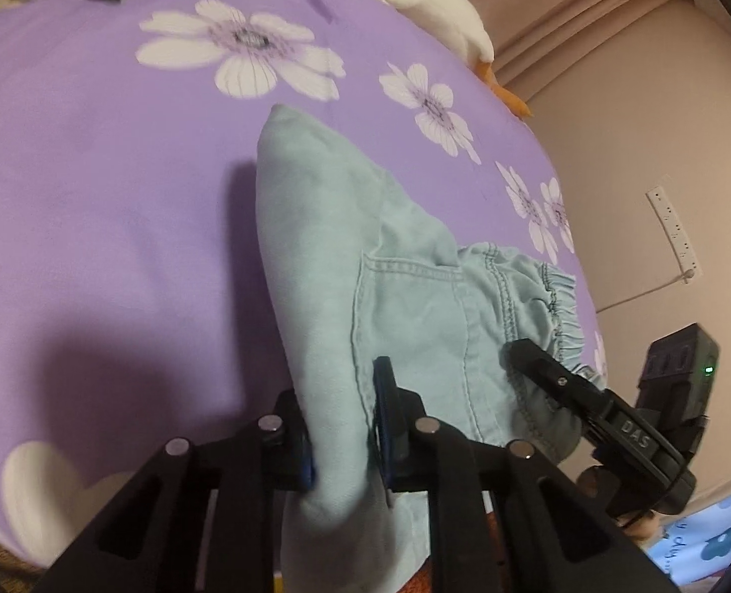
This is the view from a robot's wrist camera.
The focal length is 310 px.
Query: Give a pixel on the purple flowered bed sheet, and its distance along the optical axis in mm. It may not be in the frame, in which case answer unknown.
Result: (105, 186), 103 millimetres
